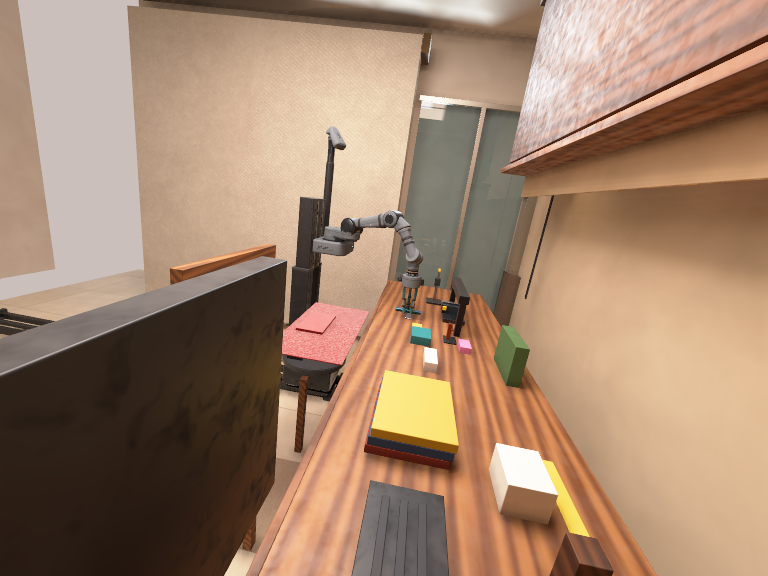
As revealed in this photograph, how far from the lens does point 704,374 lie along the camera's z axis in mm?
983

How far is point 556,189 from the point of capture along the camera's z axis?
5.253ft

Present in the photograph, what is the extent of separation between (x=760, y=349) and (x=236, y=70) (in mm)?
3404

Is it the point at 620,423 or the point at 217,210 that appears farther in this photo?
the point at 217,210

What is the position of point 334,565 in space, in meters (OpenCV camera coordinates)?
(-0.084, 0.468, 0.539)

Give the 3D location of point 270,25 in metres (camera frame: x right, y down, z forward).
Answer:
(-0.882, -2.040, 2.485)

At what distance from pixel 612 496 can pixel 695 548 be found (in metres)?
0.368

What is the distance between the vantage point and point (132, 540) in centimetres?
22.1

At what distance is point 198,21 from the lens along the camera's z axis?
2540 millimetres

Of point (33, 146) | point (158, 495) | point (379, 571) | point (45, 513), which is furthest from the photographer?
point (33, 146)

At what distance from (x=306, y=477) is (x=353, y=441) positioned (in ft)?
0.500

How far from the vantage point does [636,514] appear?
1.150 metres

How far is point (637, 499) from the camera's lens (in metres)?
1.157

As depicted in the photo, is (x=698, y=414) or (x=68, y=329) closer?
(x=68, y=329)

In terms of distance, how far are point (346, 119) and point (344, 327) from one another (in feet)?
6.261

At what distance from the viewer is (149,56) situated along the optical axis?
2.651 meters

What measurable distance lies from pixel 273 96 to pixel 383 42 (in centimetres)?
96.5

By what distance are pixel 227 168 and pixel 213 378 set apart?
9.897 ft

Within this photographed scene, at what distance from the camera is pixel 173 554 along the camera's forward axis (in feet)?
0.890

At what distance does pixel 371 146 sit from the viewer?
8.578 feet

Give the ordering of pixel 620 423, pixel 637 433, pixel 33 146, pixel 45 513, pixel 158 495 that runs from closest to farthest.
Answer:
1. pixel 45 513
2. pixel 158 495
3. pixel 637 433
4. pixel 620 423
5. pixel 33 146

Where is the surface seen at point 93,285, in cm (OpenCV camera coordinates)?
(-319.5, -2.7, 351.6)

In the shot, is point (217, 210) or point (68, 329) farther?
point (217, 210)
